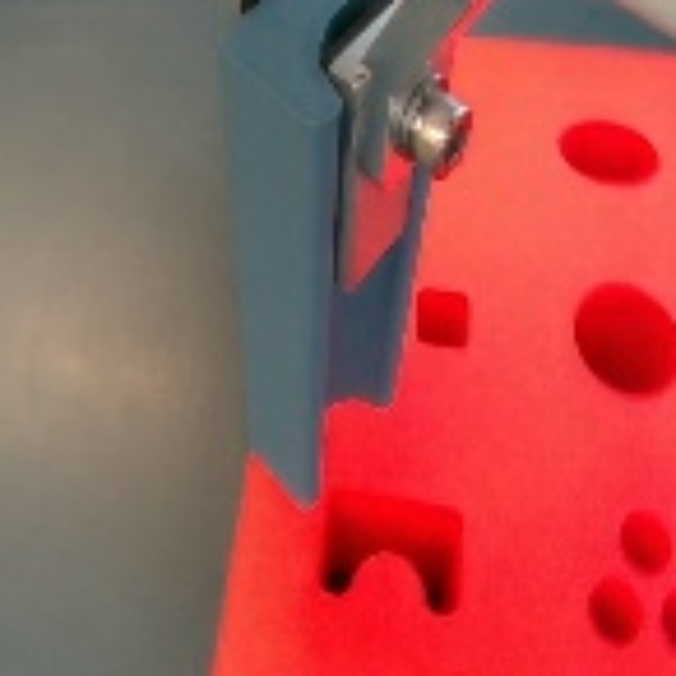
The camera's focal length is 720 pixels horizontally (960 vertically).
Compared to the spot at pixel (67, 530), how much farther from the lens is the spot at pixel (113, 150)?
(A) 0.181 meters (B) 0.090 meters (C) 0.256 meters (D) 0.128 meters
B

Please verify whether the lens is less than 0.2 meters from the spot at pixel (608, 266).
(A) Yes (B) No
B

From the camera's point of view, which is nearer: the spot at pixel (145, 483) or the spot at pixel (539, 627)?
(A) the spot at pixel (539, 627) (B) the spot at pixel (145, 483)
A

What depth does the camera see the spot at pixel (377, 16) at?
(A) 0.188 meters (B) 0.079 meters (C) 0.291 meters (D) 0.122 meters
D

